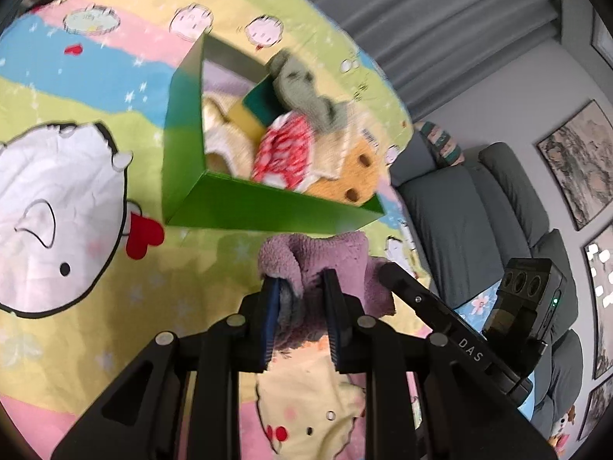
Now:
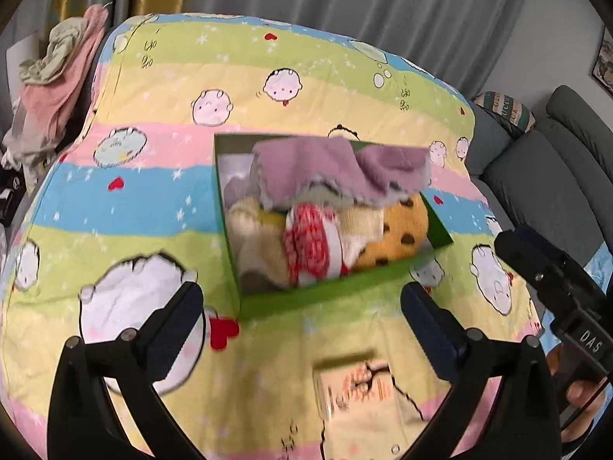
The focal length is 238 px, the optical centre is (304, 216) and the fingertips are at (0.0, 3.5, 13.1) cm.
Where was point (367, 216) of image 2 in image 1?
[333, 156]
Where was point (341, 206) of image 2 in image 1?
[323, 135]
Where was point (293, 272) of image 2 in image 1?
[261, 172]
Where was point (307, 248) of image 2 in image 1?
[293, 152]
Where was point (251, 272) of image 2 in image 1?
[219, 155]
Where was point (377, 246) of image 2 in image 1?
[329, 188]
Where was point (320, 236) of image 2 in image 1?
[308, 147]
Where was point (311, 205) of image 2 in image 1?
[308, 117]
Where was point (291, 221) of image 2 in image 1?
[280, 123]
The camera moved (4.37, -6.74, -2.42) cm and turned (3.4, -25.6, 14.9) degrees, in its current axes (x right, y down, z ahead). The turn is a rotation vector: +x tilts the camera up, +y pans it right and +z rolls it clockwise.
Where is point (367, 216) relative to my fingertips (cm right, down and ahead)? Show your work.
In image 1: (333, 156)
Lens distortion: small
Corrected for the turn = (333, 156) rotated by (-3.4, 25.6, -14.9) degrees = (434, 141)
Disparity in y = 141 − 216 = -75 px
Pixels from centre = 141 − 216 = -75 px
Depth = (focal length × move down − pixels from centre × move ahead) / disparity = (238 × (-6.74) − (-75) × (-2.42)) / (-75) = (-1604.12 − 181.5) / (-75) = -1785.62 / (-75) = 23.8 cm
Right of the camera = (x − centre x) × depth / focal length = (367 − 304) × 23.8 / 238 = 6.3 cm
Down from the camera = (y − centre y) × depth / focal length = (216 − 216) × 23.8 / 238 = 0.0 cm
From the fingertips = (right, down, depth) − fingertips = (6.3, 0.0, 23.8) − (0.0, 3.5, 13.1) = (6.3, -3.5, 10.7) cm
Between the fingers? no
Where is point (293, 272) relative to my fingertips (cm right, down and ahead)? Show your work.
In image 1: (261, 172)
Lens distortion: small
Corrected for the turn = (261, 172) rotated by (-3.4, 25.6, -14.9) degrees = (360, 185)
Disparity in y = 185 − 272 = -87 px
Pixels from centre = 185 − 216 = -31 px
Depth = (focal length × move down − pixels from centre × move ahead) / disparity = (238 × (-6.74) − (-31) × (-2.42)) / (-87) = (-1604.12 − 75.02) / (-87) = -1679.14 / (-87) = 19.3 cm
Right of the camera = (x − centre x) × depth / focal length = (293 − 304) × 19.3 / 238 = -0.9 cm
Down from the camera = (y − centre y) × depth / focal length = (272 − 216) × 19.3 / 238 = 4.5 cm
From the fingertips = (right, down, depth) − fingertips = (-0.9, 4.5, 19.3) − (0.0, 3.5, 13.1) = (-0.9, 1.0, 6.2) cm
Between the fingers? no
